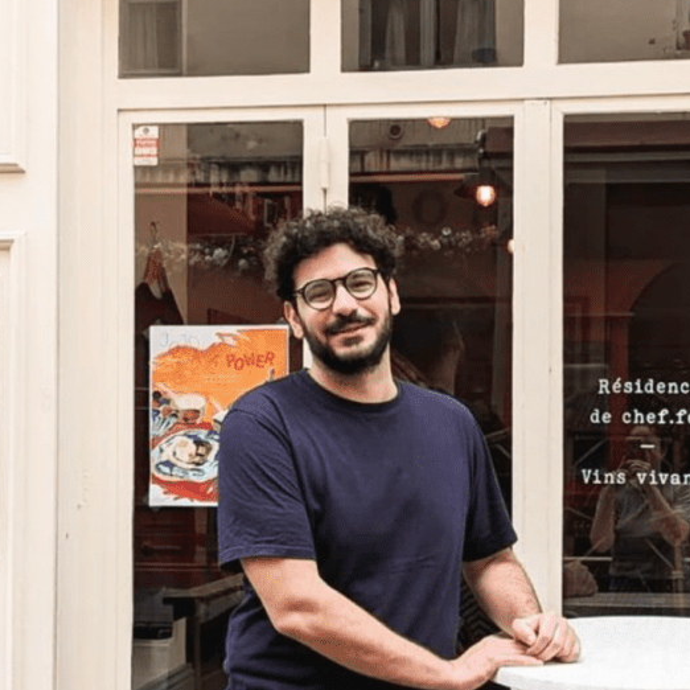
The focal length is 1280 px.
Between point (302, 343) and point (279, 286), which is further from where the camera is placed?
point (302, 343)

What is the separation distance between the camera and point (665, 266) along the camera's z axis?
301cm

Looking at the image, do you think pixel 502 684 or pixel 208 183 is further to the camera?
pixel 208 183

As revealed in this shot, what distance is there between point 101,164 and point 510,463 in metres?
1.26

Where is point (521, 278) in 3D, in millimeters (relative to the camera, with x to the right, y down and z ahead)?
(423, -160, 3052)

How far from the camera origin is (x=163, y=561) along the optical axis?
3215mm

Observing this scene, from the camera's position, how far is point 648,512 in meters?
2.98

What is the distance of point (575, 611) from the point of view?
9.83 ft

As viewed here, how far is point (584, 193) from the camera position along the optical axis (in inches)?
120

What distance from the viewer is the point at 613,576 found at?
9.81 ft

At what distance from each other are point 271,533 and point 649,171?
1356 millimetres

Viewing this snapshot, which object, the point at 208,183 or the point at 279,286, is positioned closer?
the point at 279,286

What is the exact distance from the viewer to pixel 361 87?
10.4ft

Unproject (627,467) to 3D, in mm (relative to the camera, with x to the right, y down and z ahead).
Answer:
(675, 291, 2999)

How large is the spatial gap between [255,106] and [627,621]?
5.04 ft

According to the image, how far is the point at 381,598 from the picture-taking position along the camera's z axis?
238 cm

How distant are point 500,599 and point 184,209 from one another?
4.29ft

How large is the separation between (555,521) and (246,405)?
93cm

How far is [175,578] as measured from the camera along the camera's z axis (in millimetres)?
3211

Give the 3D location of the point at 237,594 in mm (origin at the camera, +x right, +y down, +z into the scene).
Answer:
(-268, 622, 3189)

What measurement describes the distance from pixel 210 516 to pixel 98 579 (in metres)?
0.32
